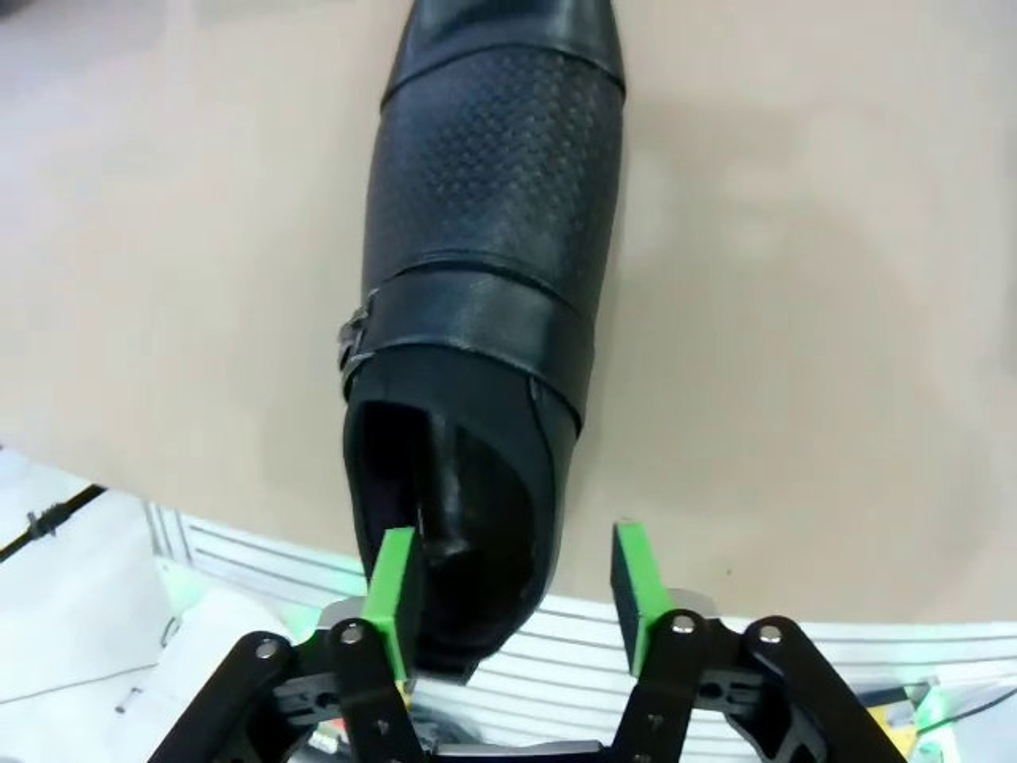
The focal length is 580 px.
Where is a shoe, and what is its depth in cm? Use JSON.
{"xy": [467, 348], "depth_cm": 14.2}
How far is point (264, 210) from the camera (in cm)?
23.6
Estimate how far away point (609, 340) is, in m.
0.225
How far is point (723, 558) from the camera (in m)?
0.250
